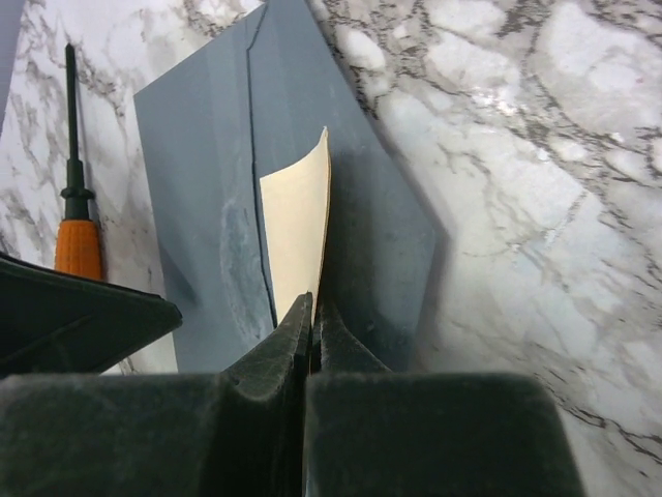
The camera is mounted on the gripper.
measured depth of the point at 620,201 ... 4.1 inches
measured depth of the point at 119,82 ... 9.7 inches
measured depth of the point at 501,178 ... 4.8 inches
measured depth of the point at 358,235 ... 5.9 inches
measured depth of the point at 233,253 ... 7.6 inches
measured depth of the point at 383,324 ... 5.8 inches
